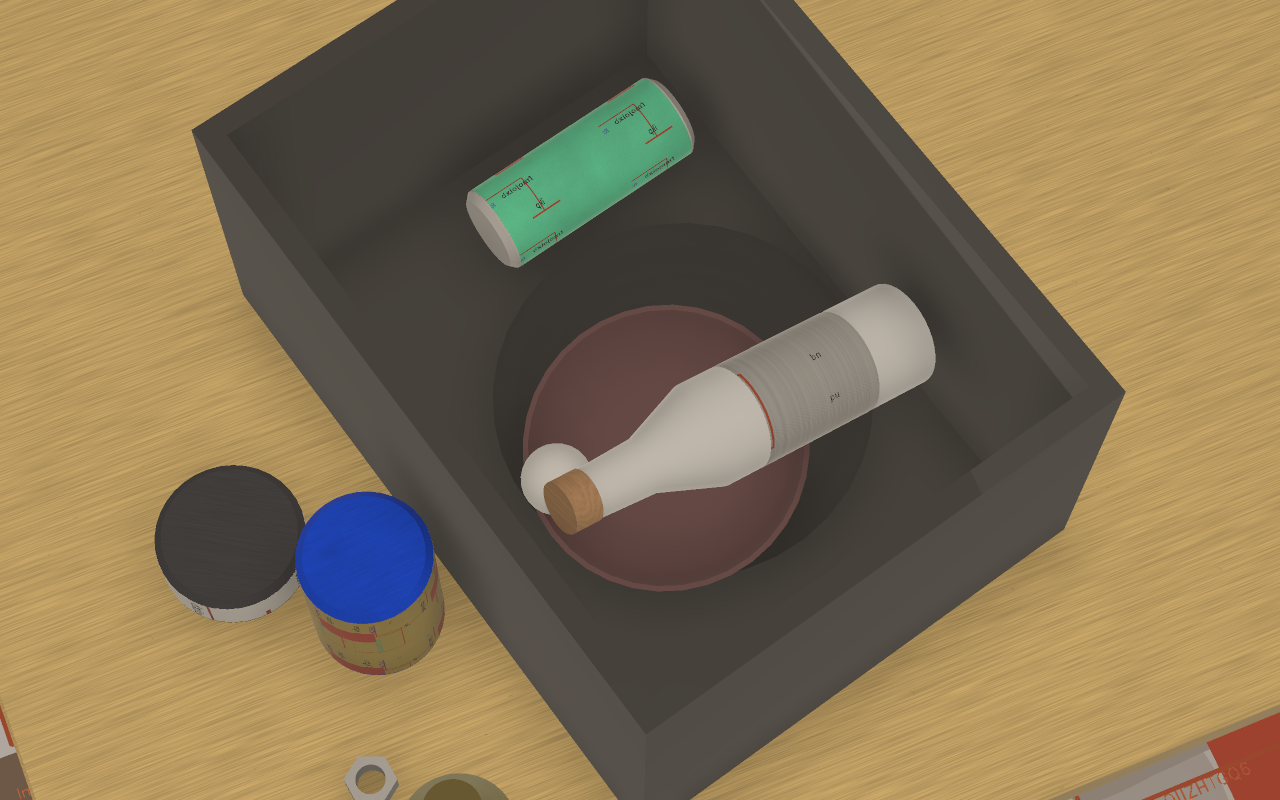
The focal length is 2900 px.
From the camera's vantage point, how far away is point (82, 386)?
169.4cm

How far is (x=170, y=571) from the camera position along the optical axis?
161.8cm

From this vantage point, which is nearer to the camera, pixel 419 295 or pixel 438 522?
pixel 438 522

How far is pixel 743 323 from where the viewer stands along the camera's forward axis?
1702 millimetres

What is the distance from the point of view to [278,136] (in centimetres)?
154.8

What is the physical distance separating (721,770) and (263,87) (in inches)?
17.61

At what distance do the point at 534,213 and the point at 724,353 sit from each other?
142mm

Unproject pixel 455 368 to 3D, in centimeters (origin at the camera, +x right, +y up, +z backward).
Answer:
(-10.8, 1.8, -169.6)

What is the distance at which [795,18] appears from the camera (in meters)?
1.535

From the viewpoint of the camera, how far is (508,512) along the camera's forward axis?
1436 mm

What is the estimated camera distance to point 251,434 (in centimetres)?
168.4

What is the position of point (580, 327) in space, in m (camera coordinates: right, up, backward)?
(-0.035, 0.042, -1.696)

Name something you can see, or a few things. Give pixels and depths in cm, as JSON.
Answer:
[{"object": "can", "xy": [580, 172], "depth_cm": 168.5}, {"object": "nut", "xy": [366, 766], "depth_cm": 160.3}]

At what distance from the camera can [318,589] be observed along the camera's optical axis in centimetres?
153.6

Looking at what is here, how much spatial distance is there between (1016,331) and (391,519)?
346mm

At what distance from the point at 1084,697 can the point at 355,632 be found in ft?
1.353

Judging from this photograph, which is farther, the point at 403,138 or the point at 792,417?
the point at 403,138
